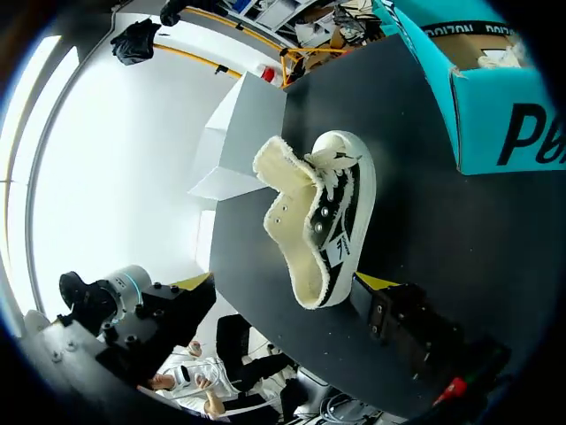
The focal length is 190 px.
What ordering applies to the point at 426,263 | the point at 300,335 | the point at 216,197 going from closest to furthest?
the point at 426,263
the point at 300,335
the point at 216,197

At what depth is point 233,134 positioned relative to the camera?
0.36 meters

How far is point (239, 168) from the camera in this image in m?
0.37

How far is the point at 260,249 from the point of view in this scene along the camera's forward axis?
0.43 metres

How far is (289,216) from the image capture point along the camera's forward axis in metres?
0.24

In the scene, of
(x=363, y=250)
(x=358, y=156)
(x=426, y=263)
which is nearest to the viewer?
(x=426, y=263)

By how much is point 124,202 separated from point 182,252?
60.0cm

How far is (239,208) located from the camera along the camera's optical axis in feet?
1.84

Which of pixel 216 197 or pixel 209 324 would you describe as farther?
pixel 209 324

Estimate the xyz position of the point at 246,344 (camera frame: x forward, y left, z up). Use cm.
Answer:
(158.4, 40.9, -143.3)

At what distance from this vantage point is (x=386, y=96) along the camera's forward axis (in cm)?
22.7

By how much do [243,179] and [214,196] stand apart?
25.7cm

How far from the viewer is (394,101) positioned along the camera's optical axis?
214 mm

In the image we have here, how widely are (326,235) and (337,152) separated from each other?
0.10 metres

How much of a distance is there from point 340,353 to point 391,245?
184mm

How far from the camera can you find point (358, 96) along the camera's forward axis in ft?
0.89

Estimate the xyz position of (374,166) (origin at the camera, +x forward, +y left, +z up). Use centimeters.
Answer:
(23.9, -12.9, 6.4)

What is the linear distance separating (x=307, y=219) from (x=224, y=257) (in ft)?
1.63

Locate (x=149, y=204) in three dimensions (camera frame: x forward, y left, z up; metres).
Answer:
(1.082, 0.975, 0.041)

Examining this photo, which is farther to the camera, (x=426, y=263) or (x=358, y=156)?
(x=358, y=156)

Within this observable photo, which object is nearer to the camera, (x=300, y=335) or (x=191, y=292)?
(x=191, y=292)

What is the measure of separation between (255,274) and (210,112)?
4.669ft

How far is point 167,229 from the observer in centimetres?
117.7
